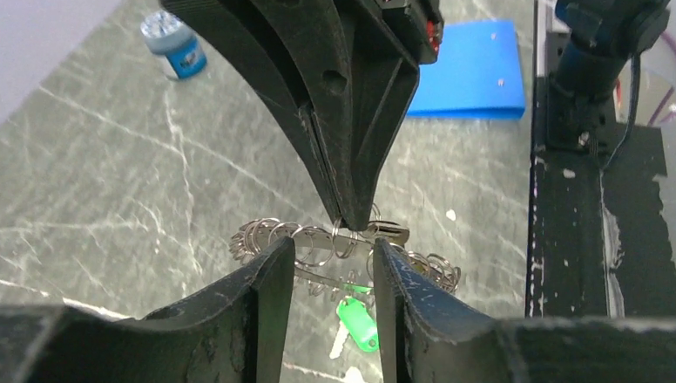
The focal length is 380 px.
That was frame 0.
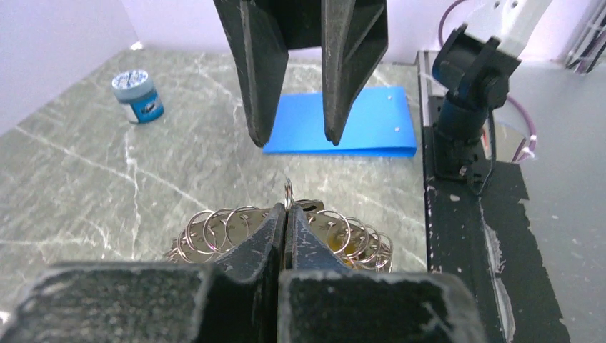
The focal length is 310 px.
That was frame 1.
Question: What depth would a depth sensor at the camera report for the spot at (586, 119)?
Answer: The depth is 48.7 cm.

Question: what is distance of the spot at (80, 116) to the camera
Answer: Maybe 56.5 cm.

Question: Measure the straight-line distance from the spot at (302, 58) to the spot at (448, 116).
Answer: The distance is about 36.8 cm.

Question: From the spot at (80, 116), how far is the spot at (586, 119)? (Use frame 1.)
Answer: I'd say 86.7 cm.

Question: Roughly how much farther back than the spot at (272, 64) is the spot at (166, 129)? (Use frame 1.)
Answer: Around 35.4 cm, I think.

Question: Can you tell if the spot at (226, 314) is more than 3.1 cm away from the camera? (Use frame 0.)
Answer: Yep.

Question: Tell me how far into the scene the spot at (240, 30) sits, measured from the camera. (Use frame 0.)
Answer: 11.5 cm or so.

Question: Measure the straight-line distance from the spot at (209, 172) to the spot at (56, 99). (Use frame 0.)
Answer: 31.0 cm or so.

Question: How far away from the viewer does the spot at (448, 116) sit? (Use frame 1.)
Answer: I'd say 43.3 cm.

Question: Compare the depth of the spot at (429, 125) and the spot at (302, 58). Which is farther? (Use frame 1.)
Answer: Farther: the spot at (302, 58)

